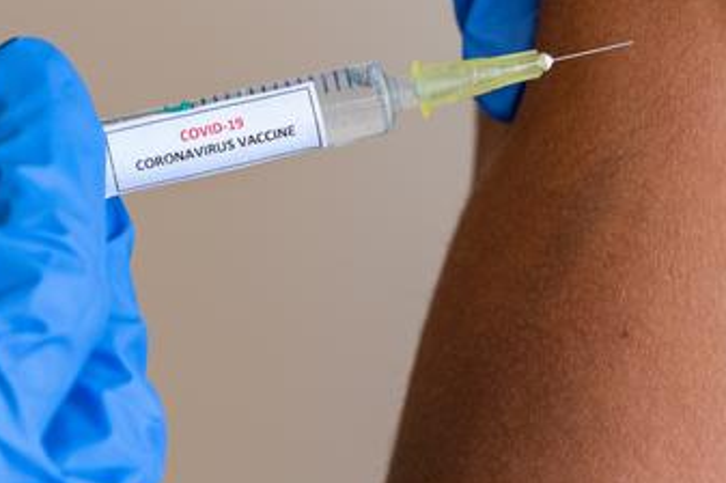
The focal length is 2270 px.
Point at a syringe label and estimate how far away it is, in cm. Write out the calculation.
Position in the image: (212, 139)
Endpoints: (106, 162), (319, 113)
Apparent size = √((319 − 106)² + (162 − 113)²) = 219 px
True size ≈ 3.7 cm
Distance from the camera = focal length × true size ÷ apparent size = 2270 × 3.7 ÷ 219 = 38.4 cm
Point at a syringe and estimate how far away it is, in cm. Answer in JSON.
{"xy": [177, 139], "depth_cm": 38.0}
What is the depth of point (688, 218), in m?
0.377
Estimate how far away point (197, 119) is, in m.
0.378
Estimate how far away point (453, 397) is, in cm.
38.7
